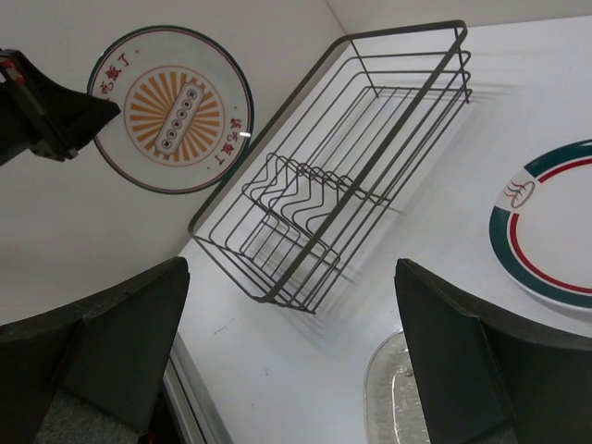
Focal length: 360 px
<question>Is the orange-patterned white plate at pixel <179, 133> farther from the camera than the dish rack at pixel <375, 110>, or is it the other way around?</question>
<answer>The dish rack</answer>
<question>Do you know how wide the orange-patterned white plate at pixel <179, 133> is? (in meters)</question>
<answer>0.163 meters</answer>
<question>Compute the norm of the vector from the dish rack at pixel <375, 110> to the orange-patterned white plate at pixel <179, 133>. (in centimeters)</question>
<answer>33.0 centimeters</answer>
